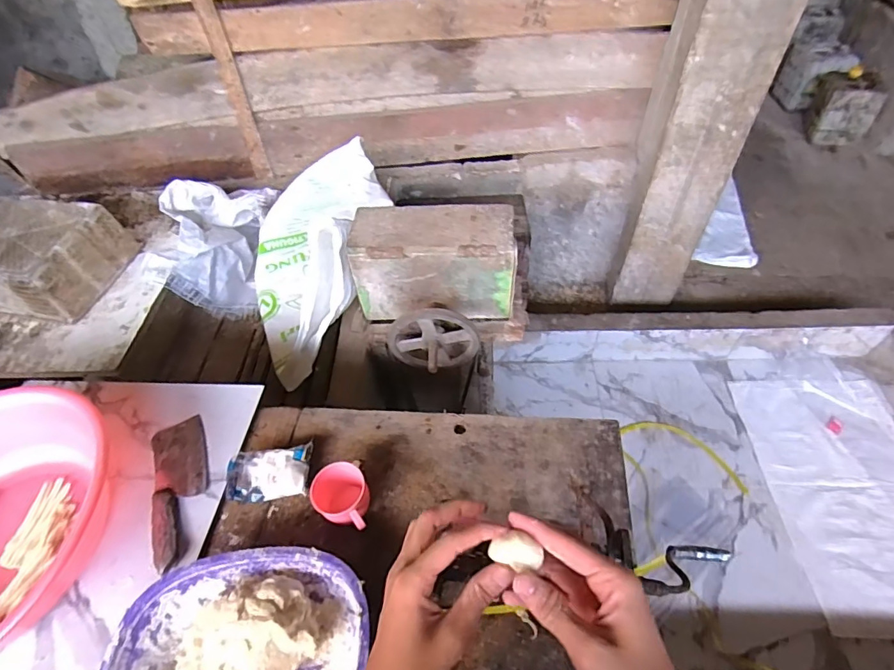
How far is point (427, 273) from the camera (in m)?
1.01
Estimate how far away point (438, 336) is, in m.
0.99
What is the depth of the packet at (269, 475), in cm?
73.1
